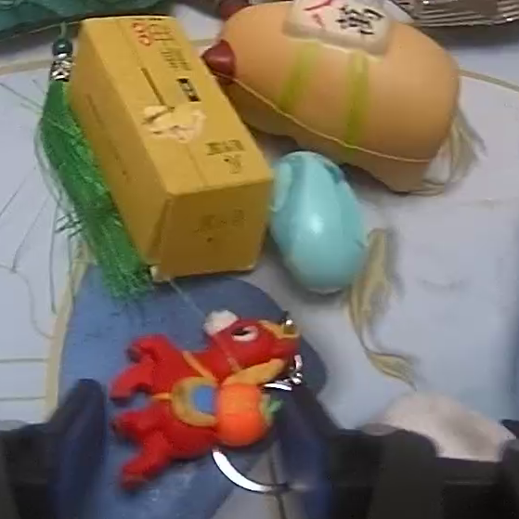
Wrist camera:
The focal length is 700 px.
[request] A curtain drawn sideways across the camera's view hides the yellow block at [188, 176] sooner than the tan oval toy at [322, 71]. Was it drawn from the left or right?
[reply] left
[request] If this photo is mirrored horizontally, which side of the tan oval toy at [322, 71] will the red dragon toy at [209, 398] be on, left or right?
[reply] right
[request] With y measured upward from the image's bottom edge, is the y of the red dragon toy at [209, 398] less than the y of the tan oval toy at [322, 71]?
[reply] yes
